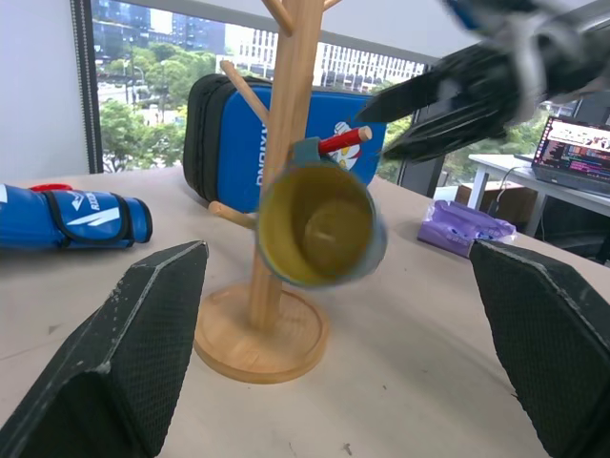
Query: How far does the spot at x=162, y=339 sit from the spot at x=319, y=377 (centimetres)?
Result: about 24.6 cm
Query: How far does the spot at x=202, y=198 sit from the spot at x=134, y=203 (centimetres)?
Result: about 15.4 cm
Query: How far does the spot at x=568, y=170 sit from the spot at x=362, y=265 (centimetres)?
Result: about 137.1 cm
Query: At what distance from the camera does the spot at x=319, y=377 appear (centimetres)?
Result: about 29.5 cm
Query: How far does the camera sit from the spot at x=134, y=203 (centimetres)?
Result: about 44.4 cm
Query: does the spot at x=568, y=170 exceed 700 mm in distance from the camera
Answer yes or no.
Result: yes
